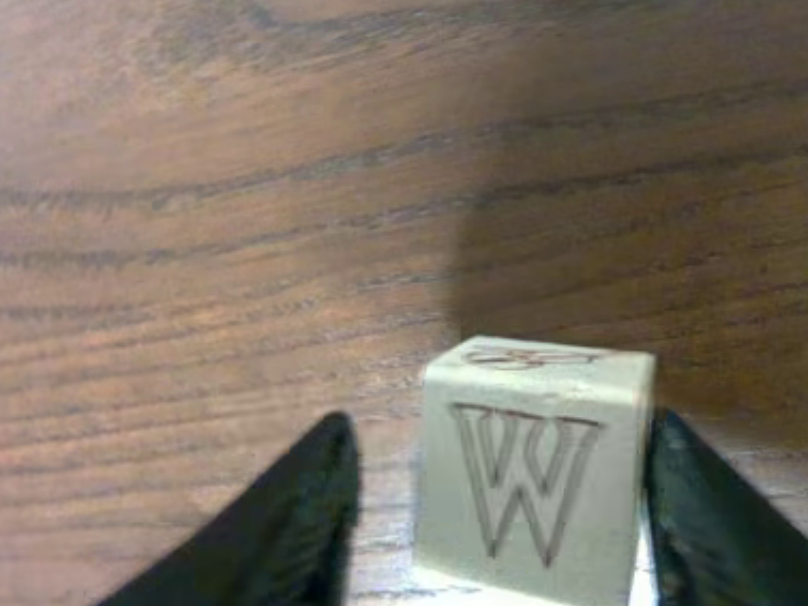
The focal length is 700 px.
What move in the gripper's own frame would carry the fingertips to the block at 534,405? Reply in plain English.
Travel 6 millimetres right, 10 millimetres up and 2 millimetres forward.
